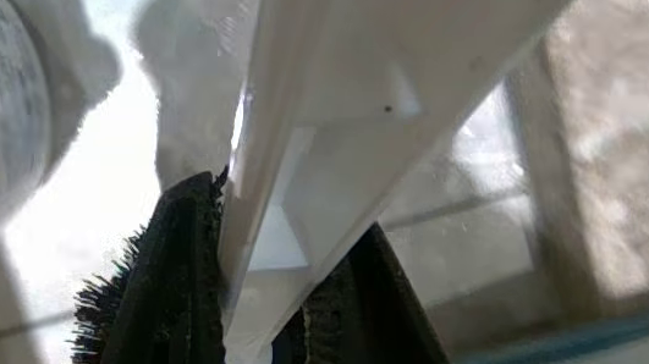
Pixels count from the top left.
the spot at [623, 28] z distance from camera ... 0.29 metres
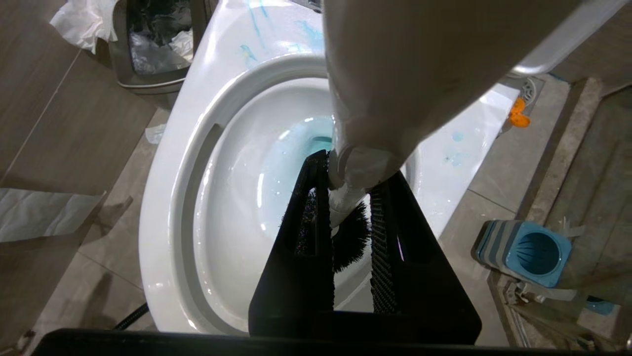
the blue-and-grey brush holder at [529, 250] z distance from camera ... 0.62 metres
